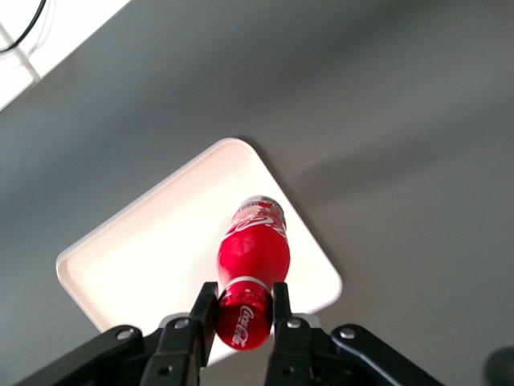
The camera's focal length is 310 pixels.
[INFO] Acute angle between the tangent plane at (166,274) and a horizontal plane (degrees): 1
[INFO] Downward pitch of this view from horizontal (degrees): 75
